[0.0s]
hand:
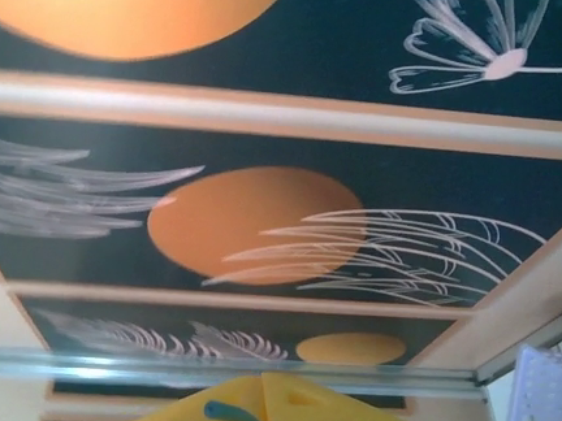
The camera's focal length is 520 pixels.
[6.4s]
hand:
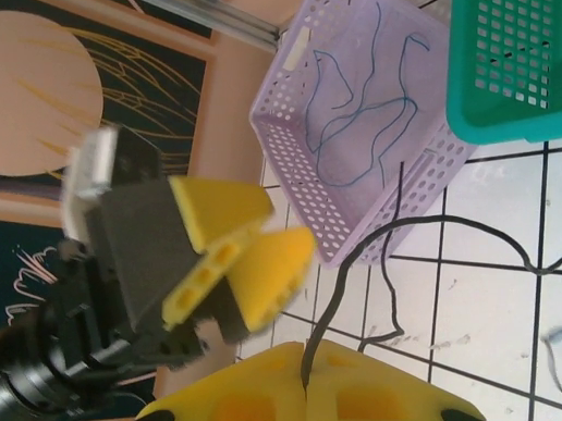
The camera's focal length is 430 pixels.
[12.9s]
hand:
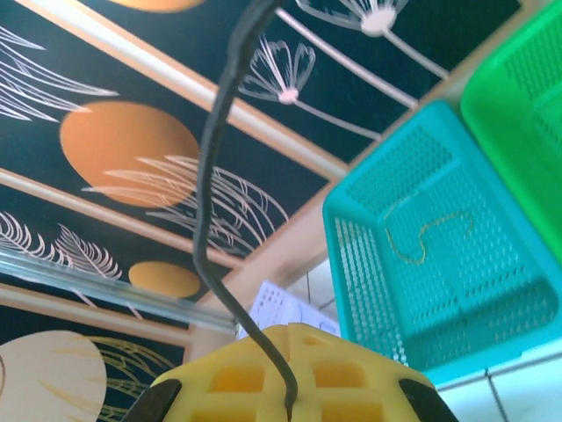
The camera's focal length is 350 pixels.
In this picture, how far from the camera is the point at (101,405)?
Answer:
approximately 74.0 centimetres
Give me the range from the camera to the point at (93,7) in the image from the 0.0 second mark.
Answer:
approximately 31.2 centimetres
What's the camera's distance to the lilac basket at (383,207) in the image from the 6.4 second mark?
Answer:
approximately 40.2 centimetres
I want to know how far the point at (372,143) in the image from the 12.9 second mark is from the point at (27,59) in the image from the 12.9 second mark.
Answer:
approximately 50.8 centimetres
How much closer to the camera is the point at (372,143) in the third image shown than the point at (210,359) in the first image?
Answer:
30.7 centimetres
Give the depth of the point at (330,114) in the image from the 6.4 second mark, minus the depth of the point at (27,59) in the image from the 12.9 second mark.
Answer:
16.8 centimetres
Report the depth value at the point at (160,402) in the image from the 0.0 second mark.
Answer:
approximately 84.9 centimetres
